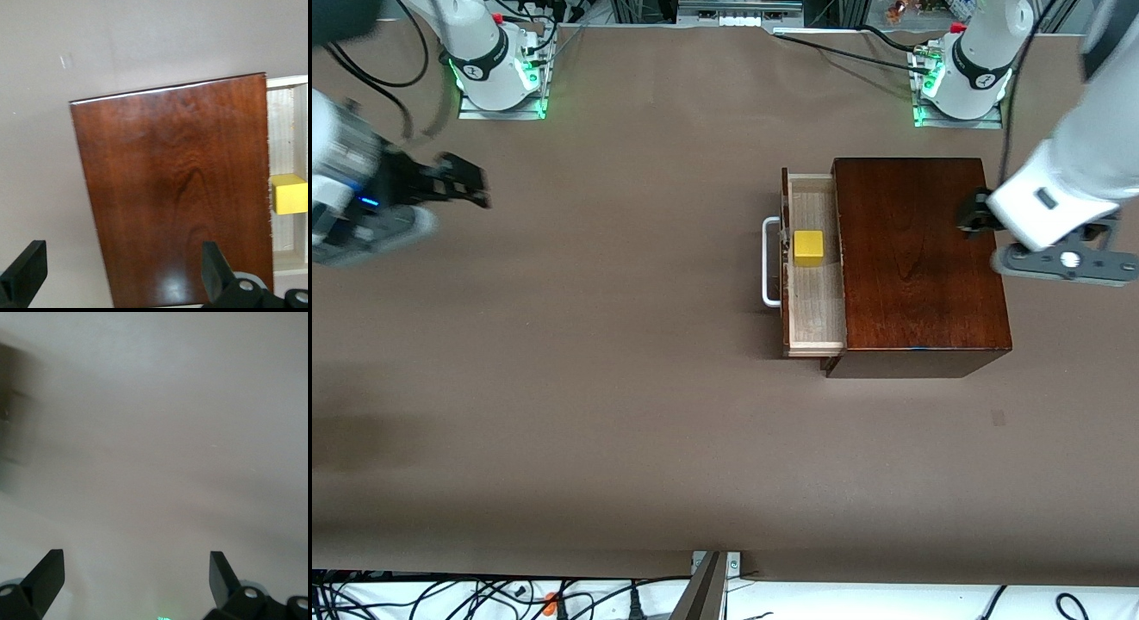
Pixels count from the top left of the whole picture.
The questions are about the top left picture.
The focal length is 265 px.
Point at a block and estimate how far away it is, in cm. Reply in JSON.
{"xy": [289, 193], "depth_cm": 40.5}
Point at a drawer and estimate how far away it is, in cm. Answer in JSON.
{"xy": [295, 116], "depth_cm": 41.5}
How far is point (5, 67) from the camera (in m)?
0.552
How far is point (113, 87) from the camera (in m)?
0.547
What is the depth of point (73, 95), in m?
0.557
